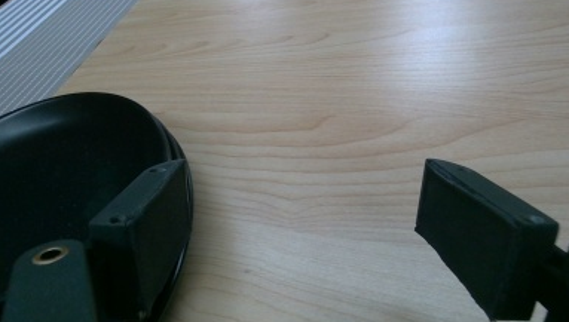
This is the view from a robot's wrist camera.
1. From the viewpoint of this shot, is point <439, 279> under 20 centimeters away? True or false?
True.
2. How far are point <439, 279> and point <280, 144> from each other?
Somewhere around 118 millimeters.
